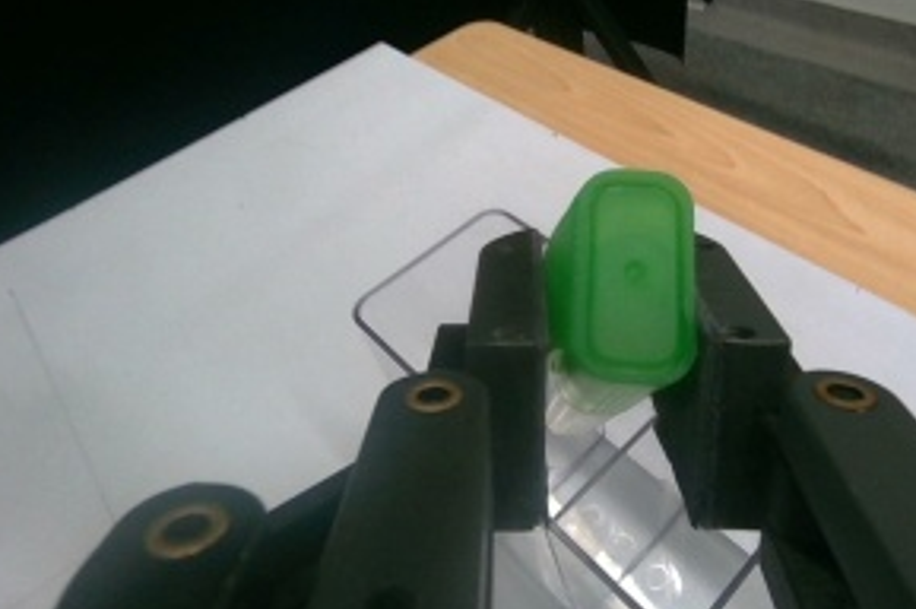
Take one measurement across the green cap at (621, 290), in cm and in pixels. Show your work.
Physical size ≈ 2.8 cm
Endpoints: (621, 169), (621, 385)
Size in the image = 385 − 169 = 216 px
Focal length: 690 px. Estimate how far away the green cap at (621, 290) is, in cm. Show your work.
Depth = focal length × physical size ÷ size in the image = 690 × 2.8 ÷ 216 = 8.9 cm
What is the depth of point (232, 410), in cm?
31.4
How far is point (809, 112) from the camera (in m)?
1.559
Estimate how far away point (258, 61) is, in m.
0.890
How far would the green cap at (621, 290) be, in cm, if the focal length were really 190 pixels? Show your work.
Depth = focal length × physical size ÷ size in the image = 190 × 2.8 ÷ 216 = 2.5 cm
